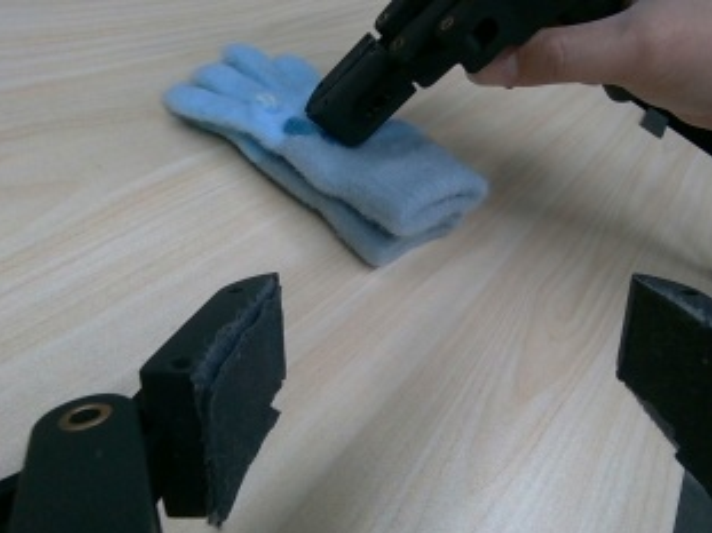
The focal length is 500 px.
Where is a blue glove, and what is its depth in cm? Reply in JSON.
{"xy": [390, 188], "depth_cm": 19.1}
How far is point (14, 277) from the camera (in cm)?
14.3
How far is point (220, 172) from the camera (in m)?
0.199
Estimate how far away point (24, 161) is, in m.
0.169
